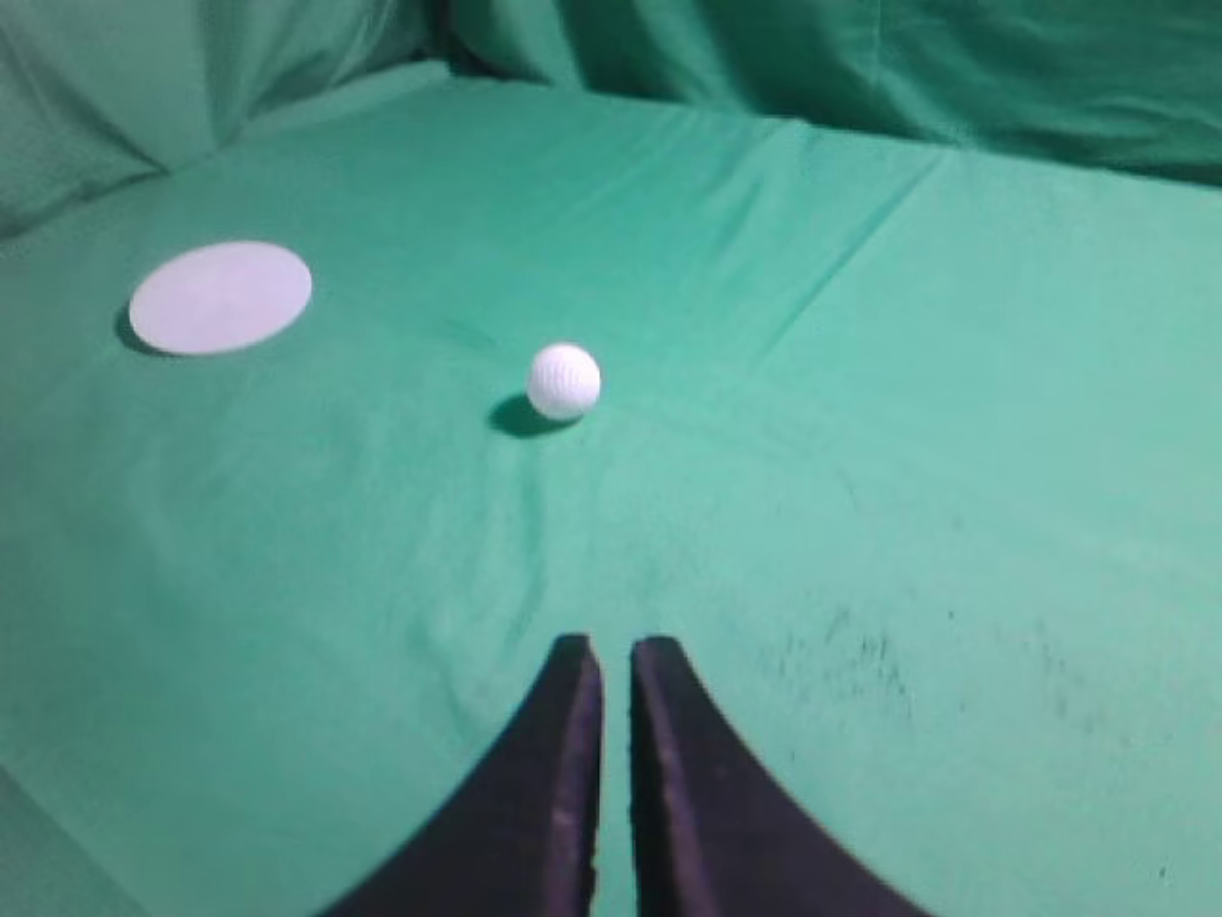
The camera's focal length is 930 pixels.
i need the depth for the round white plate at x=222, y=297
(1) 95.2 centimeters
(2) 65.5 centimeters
2

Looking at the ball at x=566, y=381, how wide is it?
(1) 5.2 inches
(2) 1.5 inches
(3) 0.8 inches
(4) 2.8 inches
2

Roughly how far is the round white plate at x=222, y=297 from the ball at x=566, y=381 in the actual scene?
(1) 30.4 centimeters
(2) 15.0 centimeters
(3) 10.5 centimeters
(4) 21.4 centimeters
1

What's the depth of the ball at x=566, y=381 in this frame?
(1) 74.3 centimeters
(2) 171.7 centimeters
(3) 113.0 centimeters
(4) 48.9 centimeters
4

